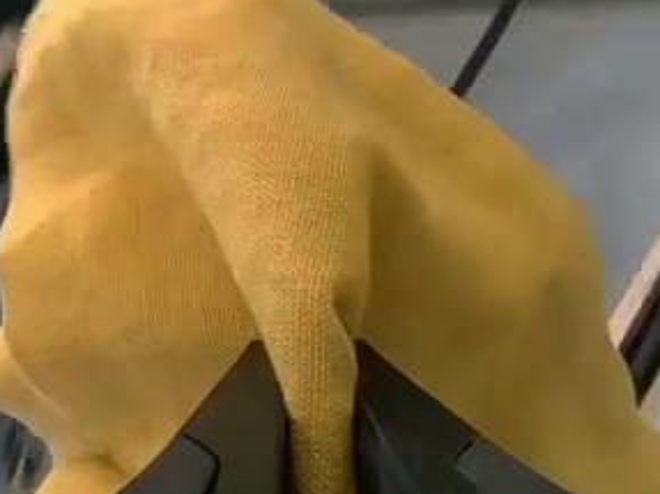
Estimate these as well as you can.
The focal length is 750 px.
- What distance is the mustard towel @ x=261, y=221 from the camera at?
- ~97 mm
- What distance is the point at x=293, y=352 from the camera at?
- ~89 mm
- What distance is the point at x=557, y=164 from the camera at?
- ~1910 mm
- What distance is the point at x=467, y=17 from the camera at?
- ~2463 mm
